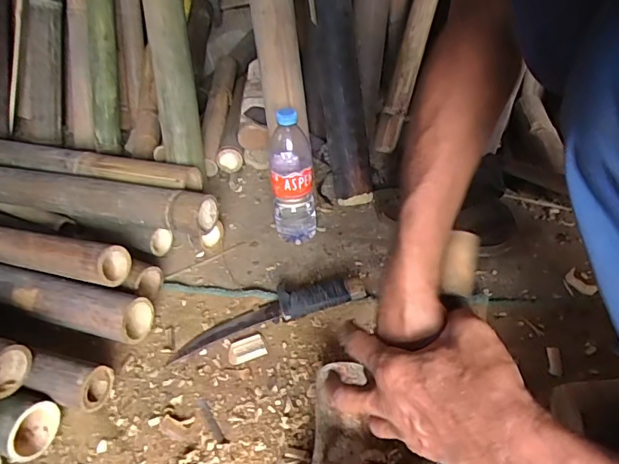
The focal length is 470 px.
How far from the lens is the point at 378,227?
2.757 ft

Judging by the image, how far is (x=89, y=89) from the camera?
102.9cm

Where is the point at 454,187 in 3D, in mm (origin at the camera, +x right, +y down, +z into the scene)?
(117, -35, 380)

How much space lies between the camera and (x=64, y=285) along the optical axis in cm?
68.4

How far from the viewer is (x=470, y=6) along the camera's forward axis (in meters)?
0.384

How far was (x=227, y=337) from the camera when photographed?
2.200 ft

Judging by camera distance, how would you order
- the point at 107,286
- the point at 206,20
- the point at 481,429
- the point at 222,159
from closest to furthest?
1. the point at 481,429
2. the point at 107,286
3. the point at 222,159
4. the point at 206,20

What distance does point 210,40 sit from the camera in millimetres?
1188

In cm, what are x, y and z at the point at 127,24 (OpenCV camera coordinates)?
(-40.3, -45.9, 105.5)

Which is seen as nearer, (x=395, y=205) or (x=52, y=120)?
(x=395, y=205)

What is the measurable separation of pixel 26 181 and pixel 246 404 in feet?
1.791

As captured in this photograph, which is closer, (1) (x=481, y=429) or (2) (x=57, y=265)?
(1) (x=481, y=429)

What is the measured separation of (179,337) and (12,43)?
2.943 ft

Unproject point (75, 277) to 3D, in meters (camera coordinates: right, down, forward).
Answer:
(-0.335, 0.065, 0.683)

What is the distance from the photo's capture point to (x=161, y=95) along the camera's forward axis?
32.19 inches

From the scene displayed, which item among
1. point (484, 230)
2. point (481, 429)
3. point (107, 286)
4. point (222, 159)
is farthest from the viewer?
point (222, 159)

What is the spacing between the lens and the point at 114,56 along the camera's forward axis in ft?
3.448

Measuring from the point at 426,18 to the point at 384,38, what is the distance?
0.093m

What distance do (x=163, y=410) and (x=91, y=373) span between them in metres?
0.098

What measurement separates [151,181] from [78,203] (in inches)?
4.63

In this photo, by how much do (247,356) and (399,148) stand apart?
569 mm

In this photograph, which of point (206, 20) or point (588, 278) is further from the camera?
point (206, 20)

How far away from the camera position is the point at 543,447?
10.18 inches
